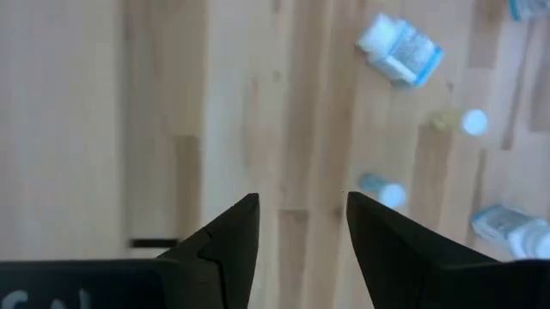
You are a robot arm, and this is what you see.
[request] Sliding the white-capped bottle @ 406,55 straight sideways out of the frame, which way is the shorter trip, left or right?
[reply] right
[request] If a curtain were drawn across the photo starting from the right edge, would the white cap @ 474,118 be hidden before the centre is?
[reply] yes
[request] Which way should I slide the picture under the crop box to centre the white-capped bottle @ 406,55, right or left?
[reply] left
